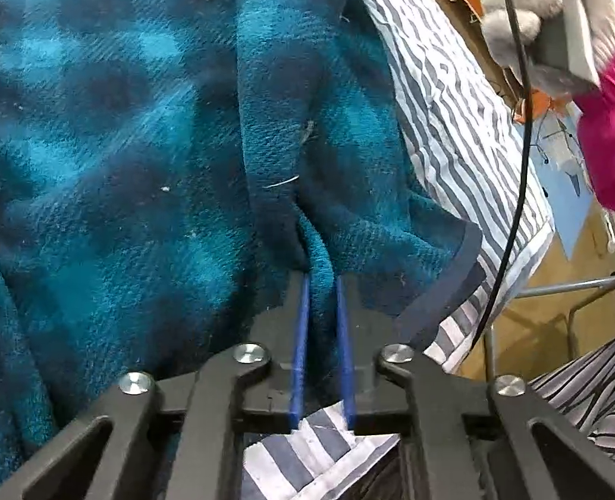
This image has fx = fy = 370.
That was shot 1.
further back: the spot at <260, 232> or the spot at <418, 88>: the spot at <418, 88>
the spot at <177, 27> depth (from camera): 12.9 centimetres
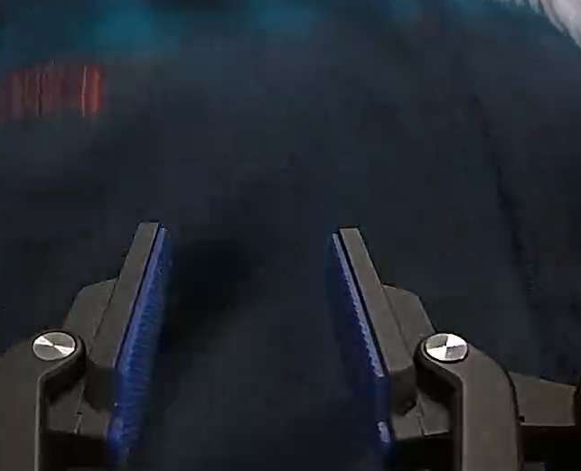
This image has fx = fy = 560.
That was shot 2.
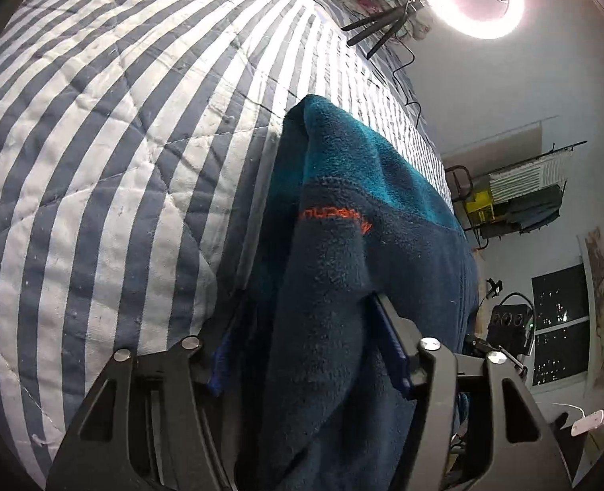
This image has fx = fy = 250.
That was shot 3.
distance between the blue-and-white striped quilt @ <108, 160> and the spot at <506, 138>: 265.0 centimetres
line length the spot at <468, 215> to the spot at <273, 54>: 257.7 centimetres
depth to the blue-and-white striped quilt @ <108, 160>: 7.4 centimetres
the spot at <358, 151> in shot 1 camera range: 15.3 centimetres
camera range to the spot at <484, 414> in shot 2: 7.1 centimetres
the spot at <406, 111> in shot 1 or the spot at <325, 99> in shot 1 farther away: the spot at <406, 111> in shot 1
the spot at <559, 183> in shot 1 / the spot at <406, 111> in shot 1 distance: 182.6 centimetres
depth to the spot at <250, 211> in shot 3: 12.5 centimetres
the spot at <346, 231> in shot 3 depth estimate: 9.3 centimetres
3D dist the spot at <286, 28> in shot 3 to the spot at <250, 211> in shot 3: 25.0 centimetres
